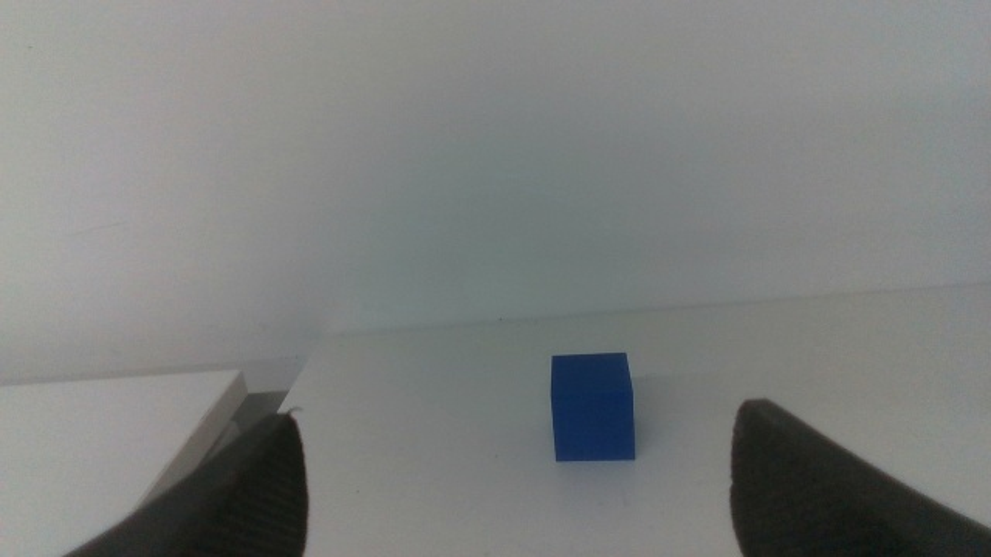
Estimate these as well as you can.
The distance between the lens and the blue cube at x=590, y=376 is 44.5 cm.
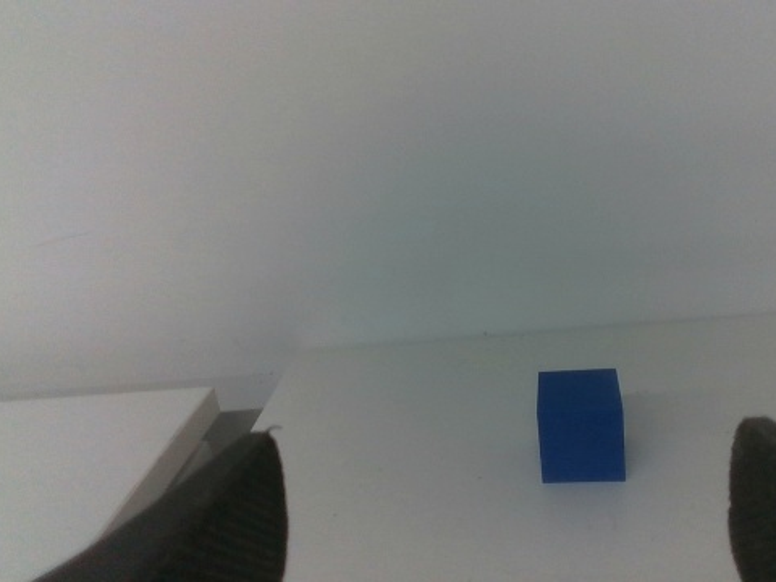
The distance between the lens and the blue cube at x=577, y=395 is 44.4 cm.
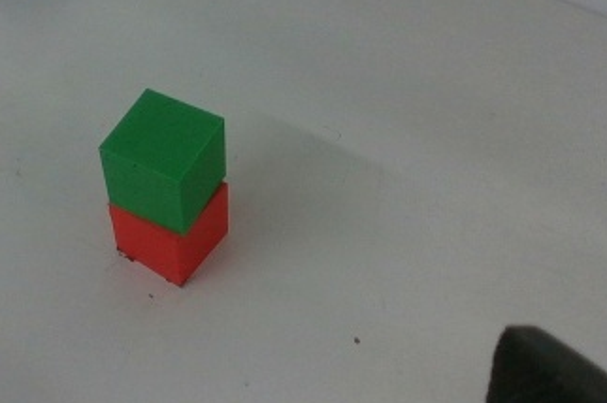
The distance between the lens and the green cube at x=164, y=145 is 45.1 cm.
